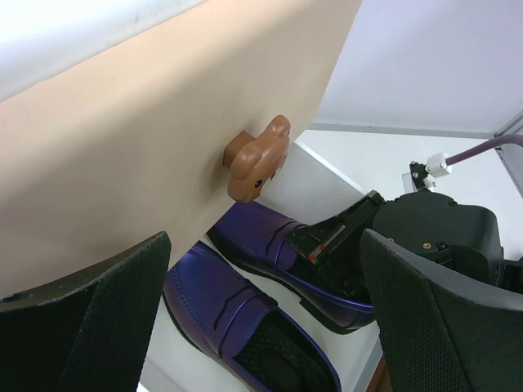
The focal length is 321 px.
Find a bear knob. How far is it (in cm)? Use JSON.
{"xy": [257, 157], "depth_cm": 19.1}
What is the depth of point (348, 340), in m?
0.528
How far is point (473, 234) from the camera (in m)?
0.183
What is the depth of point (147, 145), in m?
0.132
